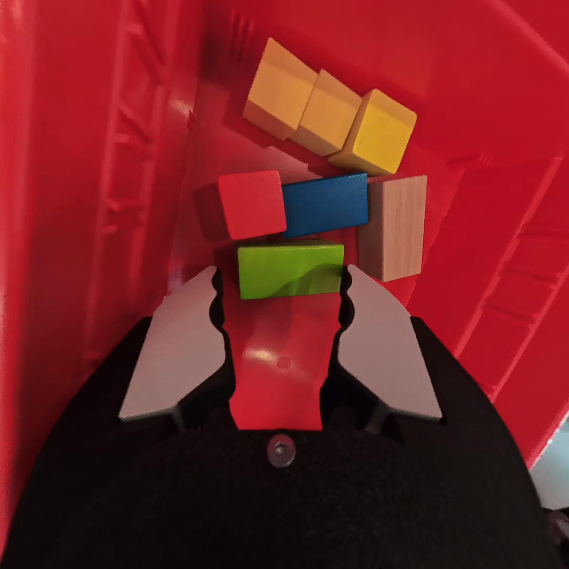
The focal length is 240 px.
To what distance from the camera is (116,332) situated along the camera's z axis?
8.7 cm

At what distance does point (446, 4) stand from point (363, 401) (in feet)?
0.413

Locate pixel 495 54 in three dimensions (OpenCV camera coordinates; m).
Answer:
(0.078, -0.084, 0.088)

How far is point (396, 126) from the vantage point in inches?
4.79

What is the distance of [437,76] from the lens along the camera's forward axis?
0.103 m

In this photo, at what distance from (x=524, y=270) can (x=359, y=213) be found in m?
0.099

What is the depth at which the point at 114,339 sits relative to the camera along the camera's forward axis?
87 millimetres

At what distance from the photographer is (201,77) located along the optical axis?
11.7 centimetres

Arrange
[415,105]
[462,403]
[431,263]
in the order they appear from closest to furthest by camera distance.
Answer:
[462,403]
[415,105]
[431,263]

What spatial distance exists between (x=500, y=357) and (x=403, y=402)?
0.126m

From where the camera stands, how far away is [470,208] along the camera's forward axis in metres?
0.166

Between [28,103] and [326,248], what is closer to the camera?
[28,103]

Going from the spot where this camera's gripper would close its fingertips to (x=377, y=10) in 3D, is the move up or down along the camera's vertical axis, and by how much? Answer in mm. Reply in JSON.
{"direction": "up", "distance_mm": 86}

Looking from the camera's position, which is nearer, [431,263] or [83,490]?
[83,490]

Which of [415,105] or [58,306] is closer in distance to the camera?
[58,306]

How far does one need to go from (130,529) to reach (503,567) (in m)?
0.059

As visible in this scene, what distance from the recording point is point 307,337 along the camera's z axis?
18.5 cm

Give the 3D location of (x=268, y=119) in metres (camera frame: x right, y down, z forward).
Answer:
(-0.008, -0.080, 0.116)

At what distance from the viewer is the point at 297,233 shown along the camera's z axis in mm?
137

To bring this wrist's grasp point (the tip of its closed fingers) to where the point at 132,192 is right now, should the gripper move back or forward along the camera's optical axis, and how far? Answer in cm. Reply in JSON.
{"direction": "back", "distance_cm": 6.7}

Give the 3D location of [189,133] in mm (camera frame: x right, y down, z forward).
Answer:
(-48, -77, 121)

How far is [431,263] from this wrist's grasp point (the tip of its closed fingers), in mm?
124

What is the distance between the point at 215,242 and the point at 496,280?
0.571ft

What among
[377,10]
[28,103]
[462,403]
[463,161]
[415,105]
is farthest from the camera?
[463,161]

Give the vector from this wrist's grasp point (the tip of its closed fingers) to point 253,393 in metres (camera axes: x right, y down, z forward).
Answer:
(-0.023, 0.096, 0.045)

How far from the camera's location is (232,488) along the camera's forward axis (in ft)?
0.144

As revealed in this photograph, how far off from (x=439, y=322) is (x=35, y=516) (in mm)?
207
